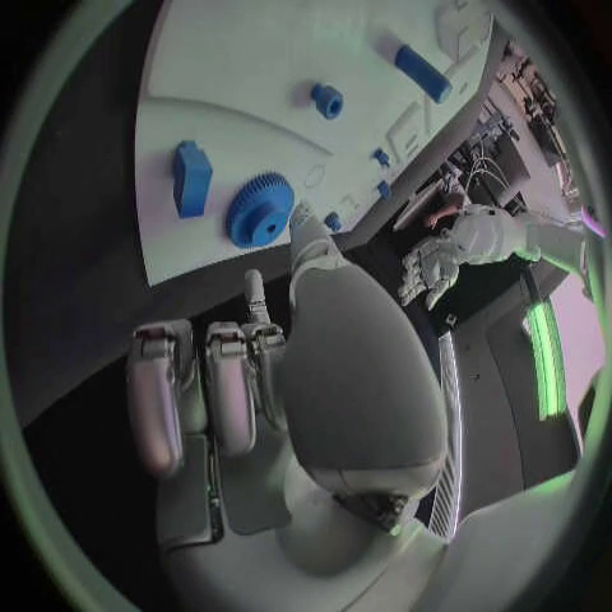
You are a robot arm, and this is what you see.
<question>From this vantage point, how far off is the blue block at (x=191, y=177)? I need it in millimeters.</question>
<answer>56 millimeters</answer>
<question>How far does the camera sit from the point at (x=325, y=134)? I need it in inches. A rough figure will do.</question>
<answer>4 inches</answer>
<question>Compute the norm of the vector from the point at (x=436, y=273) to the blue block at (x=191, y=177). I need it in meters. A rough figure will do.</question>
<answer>0.40 meters</answer>
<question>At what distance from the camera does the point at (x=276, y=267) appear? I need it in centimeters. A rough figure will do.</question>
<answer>29 centimeters</answer>
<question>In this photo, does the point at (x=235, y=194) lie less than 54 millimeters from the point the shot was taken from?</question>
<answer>no</answer>
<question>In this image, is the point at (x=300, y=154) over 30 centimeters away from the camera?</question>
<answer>no</answer>
